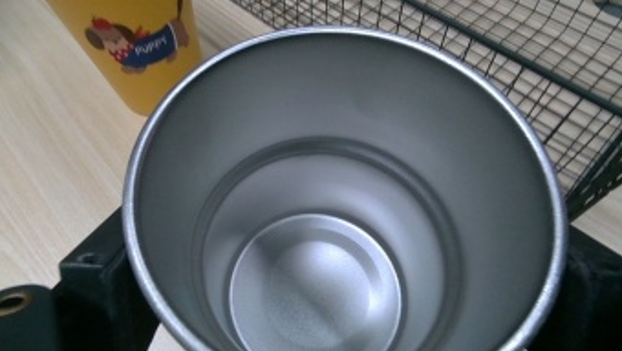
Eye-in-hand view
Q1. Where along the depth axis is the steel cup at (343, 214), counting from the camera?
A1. about 12.0 centimeters

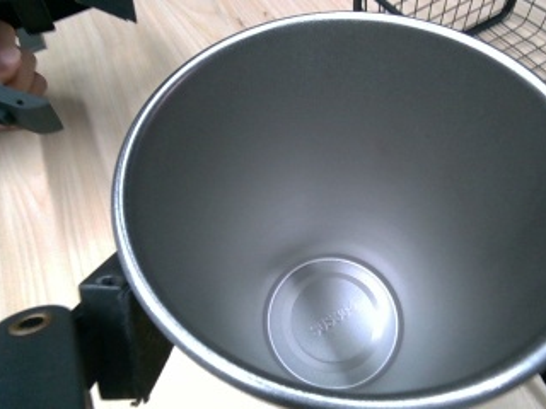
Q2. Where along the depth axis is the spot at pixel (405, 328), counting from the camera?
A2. about 11.2 centimeters

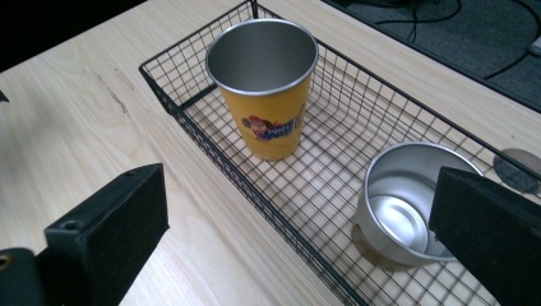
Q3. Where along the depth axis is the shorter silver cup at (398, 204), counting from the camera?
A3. about 25.0 centimeters

